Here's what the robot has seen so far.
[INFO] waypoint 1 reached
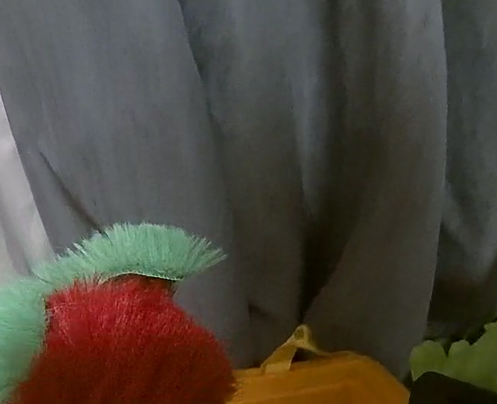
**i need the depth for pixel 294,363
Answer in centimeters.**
31.8 centimeters

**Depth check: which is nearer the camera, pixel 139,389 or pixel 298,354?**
pixel 139,389

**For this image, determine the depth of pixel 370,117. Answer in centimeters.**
31.3 centimeters

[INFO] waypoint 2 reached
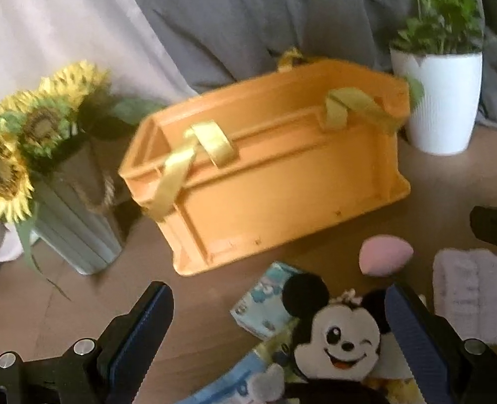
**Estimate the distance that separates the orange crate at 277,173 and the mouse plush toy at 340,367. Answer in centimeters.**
18.1 centimeters

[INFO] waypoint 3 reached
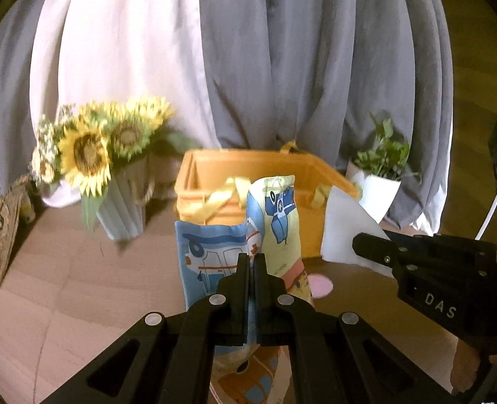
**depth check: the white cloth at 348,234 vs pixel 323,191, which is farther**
pixel 323,191

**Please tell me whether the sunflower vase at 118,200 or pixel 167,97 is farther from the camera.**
pixel 167,97

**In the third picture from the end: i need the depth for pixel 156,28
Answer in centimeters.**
25.9 centimeters

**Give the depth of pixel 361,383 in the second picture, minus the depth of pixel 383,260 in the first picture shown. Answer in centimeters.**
-14.6 centimeters

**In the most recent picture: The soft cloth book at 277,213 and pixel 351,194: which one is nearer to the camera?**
the soft cloth book at 277,213

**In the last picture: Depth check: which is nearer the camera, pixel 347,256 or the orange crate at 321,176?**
pixel 347,256

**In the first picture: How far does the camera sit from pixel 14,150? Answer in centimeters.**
33.1 centimeters

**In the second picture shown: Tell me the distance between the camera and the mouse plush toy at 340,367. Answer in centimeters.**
16.5 centimeters

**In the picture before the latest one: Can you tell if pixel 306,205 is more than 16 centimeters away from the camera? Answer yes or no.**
yes

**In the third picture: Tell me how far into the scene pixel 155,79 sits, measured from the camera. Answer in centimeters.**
34.5 centimeters

